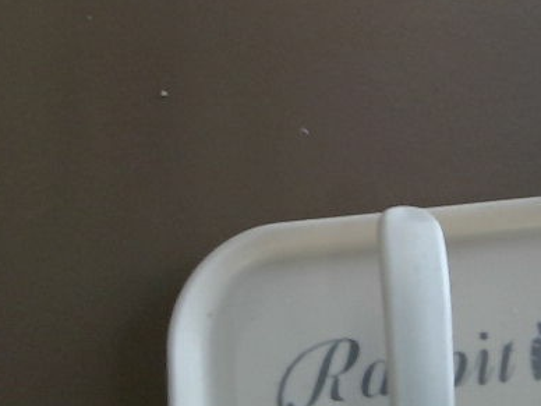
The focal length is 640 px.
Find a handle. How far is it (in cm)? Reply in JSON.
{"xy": [410, 233], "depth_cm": 15.8}
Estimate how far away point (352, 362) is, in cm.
19.9
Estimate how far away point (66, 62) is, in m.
0.236
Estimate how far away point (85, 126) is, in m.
0.227
